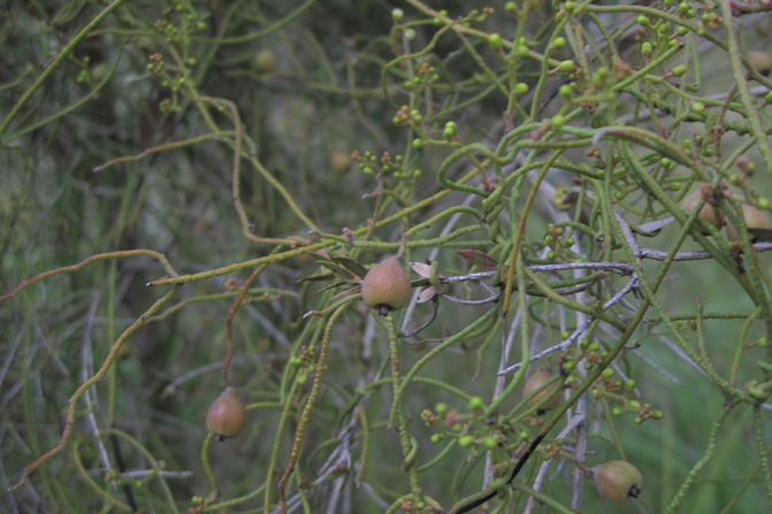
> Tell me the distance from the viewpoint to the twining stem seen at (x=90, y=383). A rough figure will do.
About 19 centimeters.
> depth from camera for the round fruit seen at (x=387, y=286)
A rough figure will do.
About 18 centimeters.
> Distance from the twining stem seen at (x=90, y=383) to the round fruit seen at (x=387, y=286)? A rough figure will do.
About 6 centimeters.
